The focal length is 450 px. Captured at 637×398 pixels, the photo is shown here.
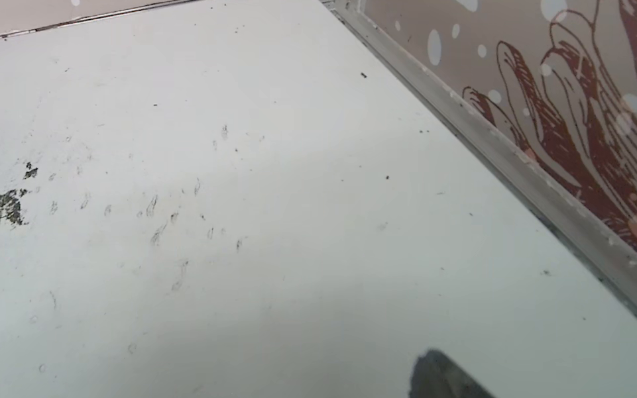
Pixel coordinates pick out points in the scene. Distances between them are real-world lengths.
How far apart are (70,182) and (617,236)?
33.4 cm

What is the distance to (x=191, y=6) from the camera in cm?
40.4

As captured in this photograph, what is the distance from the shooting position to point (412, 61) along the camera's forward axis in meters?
0.45

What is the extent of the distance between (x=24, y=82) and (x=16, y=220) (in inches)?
5.56

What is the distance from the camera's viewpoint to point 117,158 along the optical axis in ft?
0.88

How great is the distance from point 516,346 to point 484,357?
0.051 ft

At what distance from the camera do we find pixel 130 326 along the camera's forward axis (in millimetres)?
205

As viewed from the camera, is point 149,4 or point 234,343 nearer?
point 234,343

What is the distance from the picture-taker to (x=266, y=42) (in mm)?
371

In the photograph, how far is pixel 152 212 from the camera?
246mm

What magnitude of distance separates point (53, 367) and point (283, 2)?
1.142 ft

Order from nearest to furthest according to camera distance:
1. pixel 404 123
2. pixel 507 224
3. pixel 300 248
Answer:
pixel 300 248 < pixel 507 224 < pixel 404 123

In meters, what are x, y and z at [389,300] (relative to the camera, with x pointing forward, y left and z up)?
(0.235, -0.029, -0.042)

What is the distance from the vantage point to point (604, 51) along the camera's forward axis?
11.85 inches

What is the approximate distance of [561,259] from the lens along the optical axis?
26.3 centimetres

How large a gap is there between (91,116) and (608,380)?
0.30 m

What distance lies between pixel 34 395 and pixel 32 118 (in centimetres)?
18.7

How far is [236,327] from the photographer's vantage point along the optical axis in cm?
21.3

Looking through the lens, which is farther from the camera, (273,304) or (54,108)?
(54,108)

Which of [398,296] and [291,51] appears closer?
[398,296]

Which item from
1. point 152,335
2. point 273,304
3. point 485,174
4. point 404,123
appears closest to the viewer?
point 152,335

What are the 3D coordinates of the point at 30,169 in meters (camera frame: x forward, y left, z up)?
(0.253, 0.183, 0.015)

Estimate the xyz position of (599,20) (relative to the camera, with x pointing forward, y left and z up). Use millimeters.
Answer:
(297, -155, 99)
